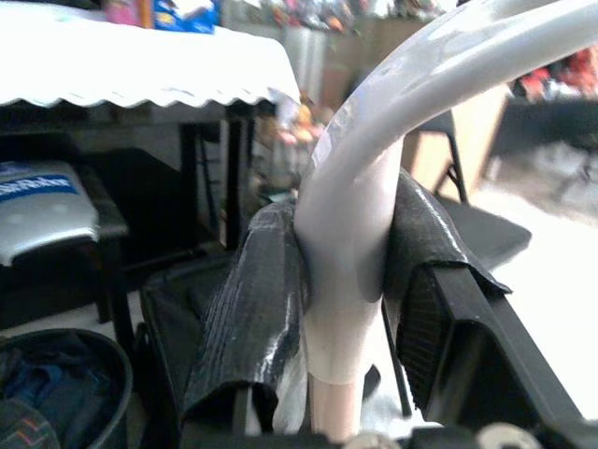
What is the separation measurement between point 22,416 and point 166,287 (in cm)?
36.8

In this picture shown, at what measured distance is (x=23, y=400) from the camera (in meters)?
0.53

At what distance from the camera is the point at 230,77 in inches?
27.13

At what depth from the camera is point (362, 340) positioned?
0.322ft

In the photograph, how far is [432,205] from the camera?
0.08 m

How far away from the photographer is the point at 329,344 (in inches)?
3.82

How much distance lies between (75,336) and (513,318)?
0.74m

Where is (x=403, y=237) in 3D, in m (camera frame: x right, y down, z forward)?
(0.019, 0.004, 0.072)

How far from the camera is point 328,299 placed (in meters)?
0.08

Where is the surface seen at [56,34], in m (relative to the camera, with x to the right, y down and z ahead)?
(-0.339, -0.254, 0.516)

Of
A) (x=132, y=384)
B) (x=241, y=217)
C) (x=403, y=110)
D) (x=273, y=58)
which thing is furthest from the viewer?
(x=241, y=217)

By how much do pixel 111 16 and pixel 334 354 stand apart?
0.73 m

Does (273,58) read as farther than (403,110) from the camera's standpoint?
Yes

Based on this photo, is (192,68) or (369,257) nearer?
(369,257)

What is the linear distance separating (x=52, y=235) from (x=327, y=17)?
104.1 cm

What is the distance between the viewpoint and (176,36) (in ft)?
2.03

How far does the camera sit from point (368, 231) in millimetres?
71

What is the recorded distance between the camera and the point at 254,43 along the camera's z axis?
27.61 inches

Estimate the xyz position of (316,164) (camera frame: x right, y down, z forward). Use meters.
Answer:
(0.003, -0.010, 0.070)

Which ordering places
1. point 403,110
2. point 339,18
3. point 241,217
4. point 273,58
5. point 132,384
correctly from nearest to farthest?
1. point 403,110
2. point 132,384
3. point 273,58
4. point 241,217
5. point 339,18

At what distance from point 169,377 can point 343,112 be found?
0.68m

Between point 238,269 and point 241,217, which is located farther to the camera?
point 241,217

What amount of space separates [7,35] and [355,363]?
24.27 inches
